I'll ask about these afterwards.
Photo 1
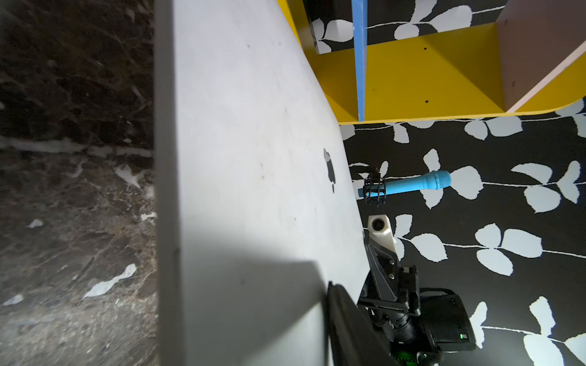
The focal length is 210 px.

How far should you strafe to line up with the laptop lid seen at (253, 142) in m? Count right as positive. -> -0.011
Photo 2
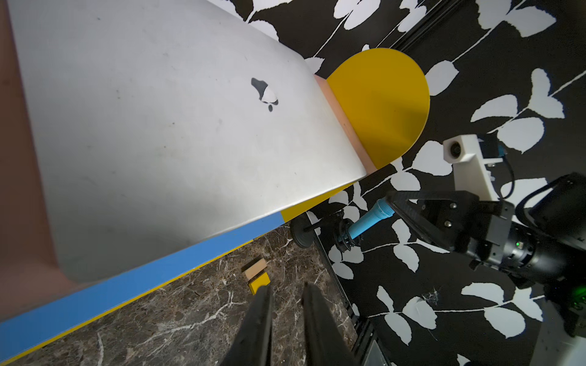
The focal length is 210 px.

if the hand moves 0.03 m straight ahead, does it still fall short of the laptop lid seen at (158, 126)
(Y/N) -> Y.
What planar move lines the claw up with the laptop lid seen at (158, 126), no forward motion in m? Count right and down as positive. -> (-0.071, -0.060)
